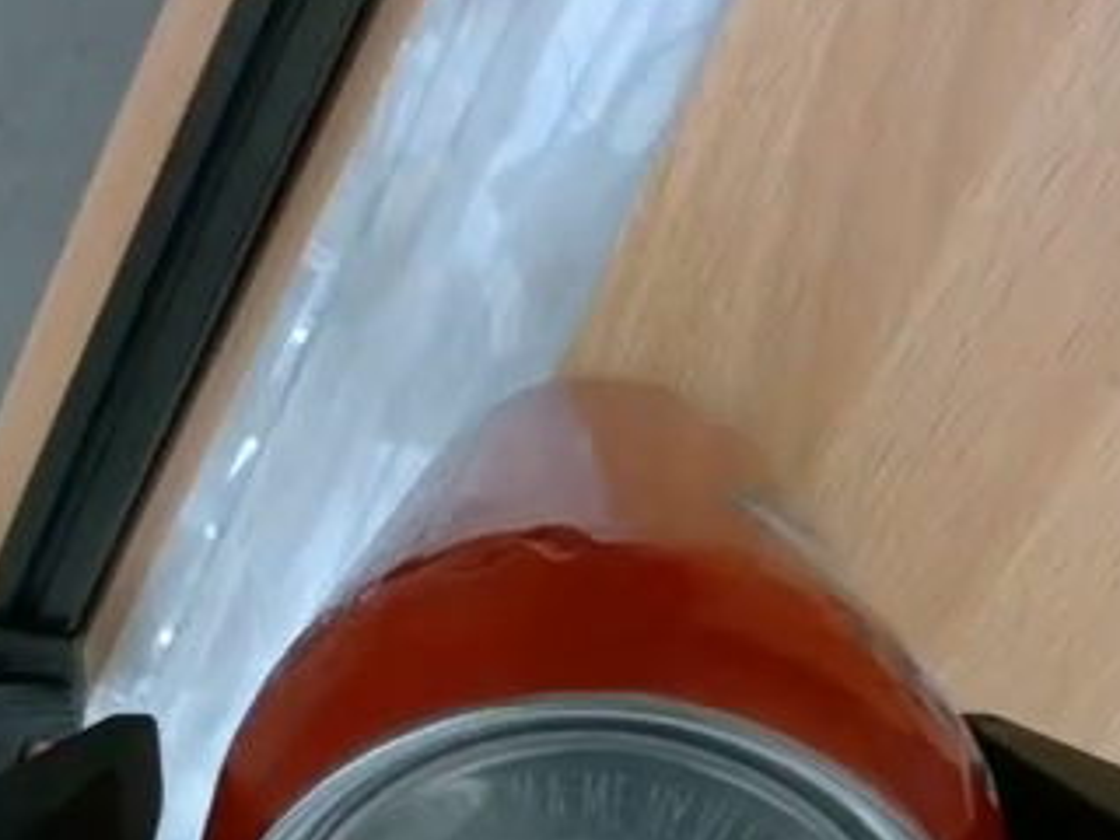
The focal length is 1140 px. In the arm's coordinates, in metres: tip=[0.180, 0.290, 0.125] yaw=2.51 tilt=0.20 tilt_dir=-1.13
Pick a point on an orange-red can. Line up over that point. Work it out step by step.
Orange-red can: at (600, 680)
Where the gripper would land: (537, 762)
Offset right in the picture ≈ 0.007 m
Offset up in the picture ≈ 0.021 m
Picture right, in the arm's axes = (cos(yaw), sin(yaw)) = (cos(2.51), sin(2.51)) = (-0.807, 0.590)
Picture up, in the arm's axes = (-sin(yaw), cos(yaw)) = (-0.590, -0.807)
Move = offset right · picture right + offset up · picture up = 0.007 · (-0.807, 0.590) + 0.021 · (-0.590, -0.807) = (-0.018, -0.013) m
Goal = tip + move = (0.180, 0.290) + (-0.018, -0.013) = (0.162, 0.277) m
Distance to move = √((-0.018)² + (-0.013)²) = 0.022 m
Lined up already (within 0.02 m)? 0.022 ≥ 0.02, so no
